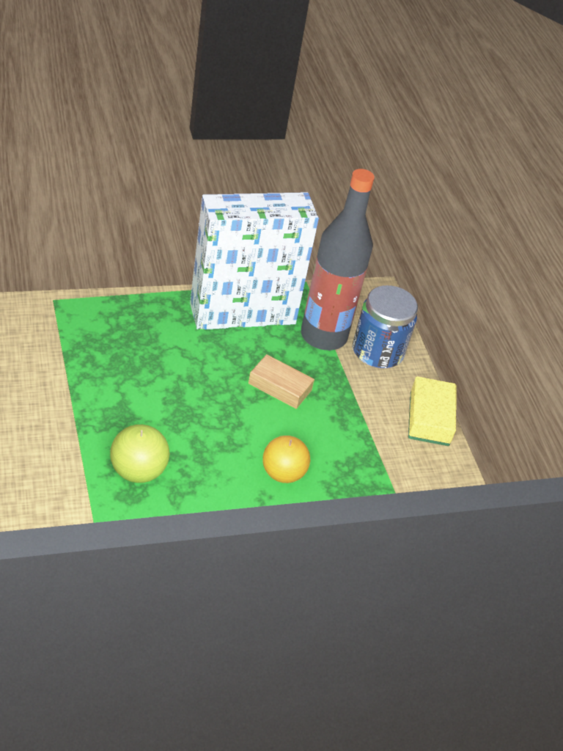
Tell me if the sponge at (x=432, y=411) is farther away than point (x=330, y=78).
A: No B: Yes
A
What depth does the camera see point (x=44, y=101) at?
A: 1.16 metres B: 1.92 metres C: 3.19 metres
C
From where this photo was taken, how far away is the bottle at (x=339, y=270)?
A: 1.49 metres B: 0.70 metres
A
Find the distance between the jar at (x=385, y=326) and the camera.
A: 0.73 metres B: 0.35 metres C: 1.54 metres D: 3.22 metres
C
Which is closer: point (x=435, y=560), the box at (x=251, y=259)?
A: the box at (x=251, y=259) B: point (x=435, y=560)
B
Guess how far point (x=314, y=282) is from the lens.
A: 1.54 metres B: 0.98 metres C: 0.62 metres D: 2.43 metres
A
